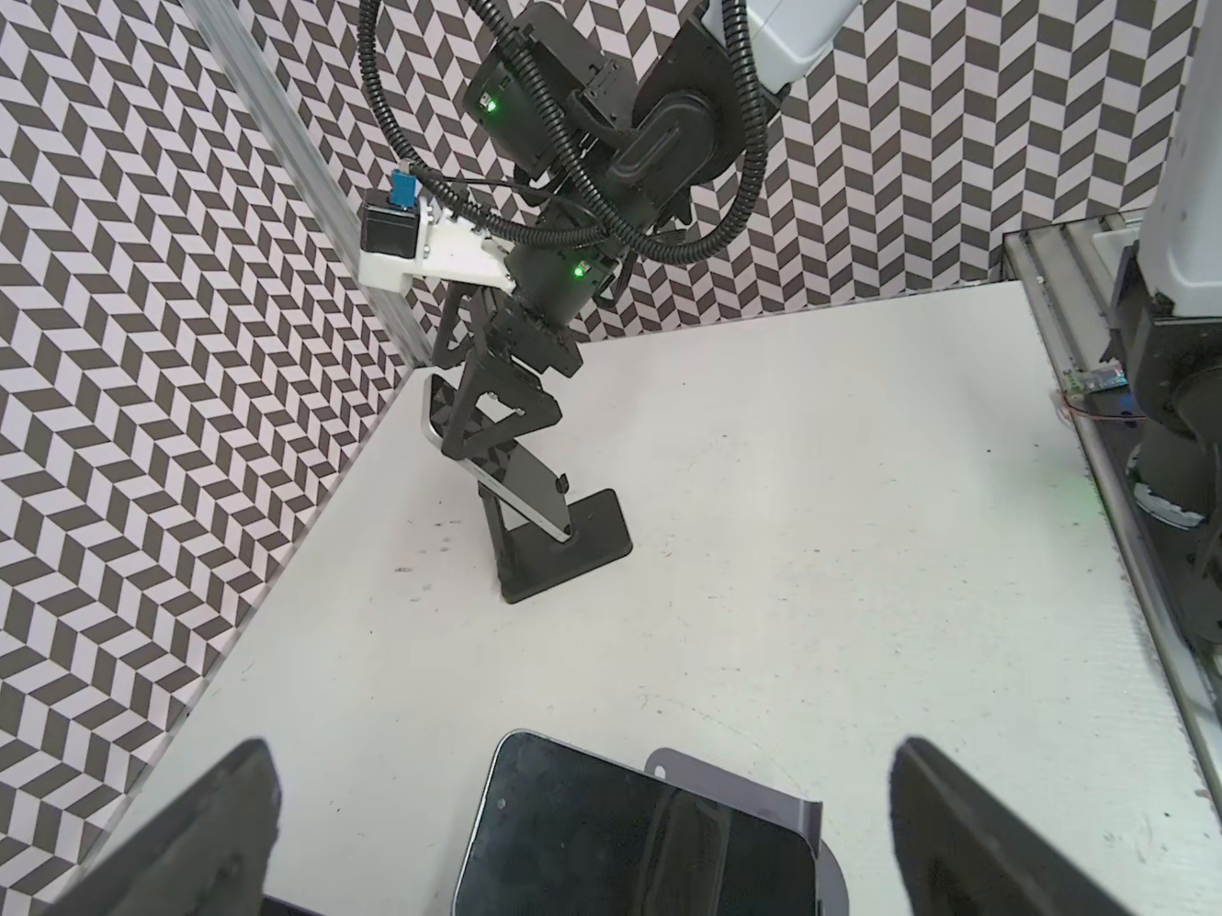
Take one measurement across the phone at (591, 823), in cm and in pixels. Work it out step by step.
True size ≈ 12.7 cm
Endpoints: (476, 823), (770, 823)
Apparent size = 770 − 476 = 294 px
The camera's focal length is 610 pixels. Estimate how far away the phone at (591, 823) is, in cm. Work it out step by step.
Depth = focal length × true size / apparent size = 610 × 12.7 / 294 = 26.4 cm
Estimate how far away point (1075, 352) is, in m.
0.48
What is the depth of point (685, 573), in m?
0.47
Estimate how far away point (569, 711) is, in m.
0.42
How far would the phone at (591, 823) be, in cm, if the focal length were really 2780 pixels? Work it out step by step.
Depth = focal length × true size / apparent size = 2780 × 12.7 / 294 = 120.1 cm
